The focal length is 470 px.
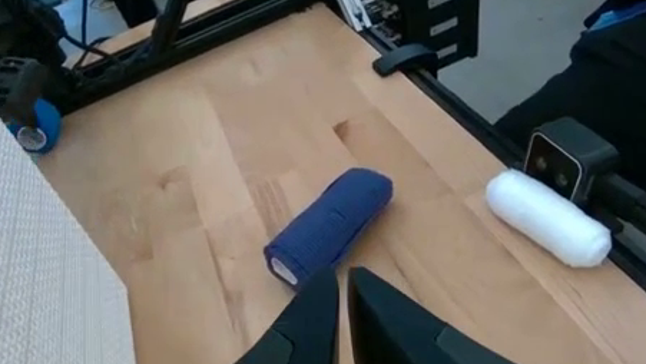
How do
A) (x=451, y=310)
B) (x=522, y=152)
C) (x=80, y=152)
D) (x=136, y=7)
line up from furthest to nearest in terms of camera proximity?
(x=136, y=7), (x=80, y=152), (x=522, y=152), (x=451, y=310)

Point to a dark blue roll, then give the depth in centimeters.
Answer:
[330, 222], 31.4 centimeters

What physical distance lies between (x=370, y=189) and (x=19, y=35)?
0.44m

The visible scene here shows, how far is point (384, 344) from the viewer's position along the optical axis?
74mm

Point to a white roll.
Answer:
(549,215)

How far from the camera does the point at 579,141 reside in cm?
28.7

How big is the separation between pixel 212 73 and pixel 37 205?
1.117 feet

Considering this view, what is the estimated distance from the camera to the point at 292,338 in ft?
0.23

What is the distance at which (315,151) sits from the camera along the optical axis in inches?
16.38

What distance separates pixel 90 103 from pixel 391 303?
23.05 inches

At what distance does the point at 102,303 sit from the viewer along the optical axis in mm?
289

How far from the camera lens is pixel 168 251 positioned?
0.37 m

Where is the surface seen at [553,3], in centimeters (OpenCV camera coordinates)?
(89.0, -69.0, 187.6)

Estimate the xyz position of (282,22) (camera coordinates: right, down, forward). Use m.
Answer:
(-0.053, -0.204, 0.601)

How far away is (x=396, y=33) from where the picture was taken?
2.249ft

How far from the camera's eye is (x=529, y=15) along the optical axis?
185.9cm

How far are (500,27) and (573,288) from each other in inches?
69.79

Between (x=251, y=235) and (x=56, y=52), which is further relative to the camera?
(x=56, y=52)

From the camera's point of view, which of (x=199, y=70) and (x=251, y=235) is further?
(x=199, y=70)
